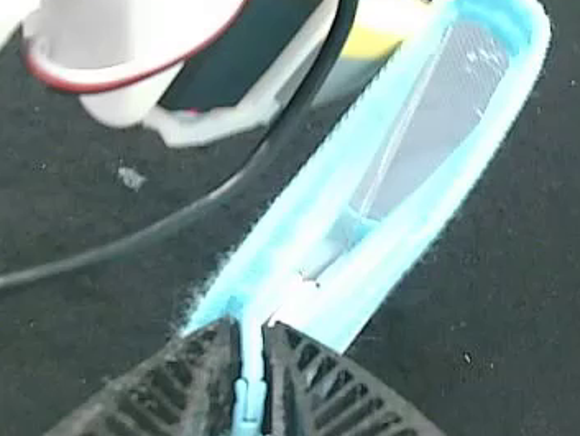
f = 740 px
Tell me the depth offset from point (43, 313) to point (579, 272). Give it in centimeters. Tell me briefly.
In this image, point (579, 272) is behind point (43, 313) by roughly 10.4 centimeters.
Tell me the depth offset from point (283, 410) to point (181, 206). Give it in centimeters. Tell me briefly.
In this image, point (181, 206) is behind point (283, 410) by roughly 23.7 centimeters.
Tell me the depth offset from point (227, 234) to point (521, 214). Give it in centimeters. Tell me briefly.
In this image, point (521, 214) is behind point (227, 234) by roughly 6.3 centimeters.
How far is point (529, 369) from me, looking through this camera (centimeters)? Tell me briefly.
Point (529, 369) is at a depth of 39.8 centimeters.
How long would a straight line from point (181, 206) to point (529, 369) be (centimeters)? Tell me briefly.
As the crow flies, point (181, 206) to point (529, 369) is 20.4 centimeters.
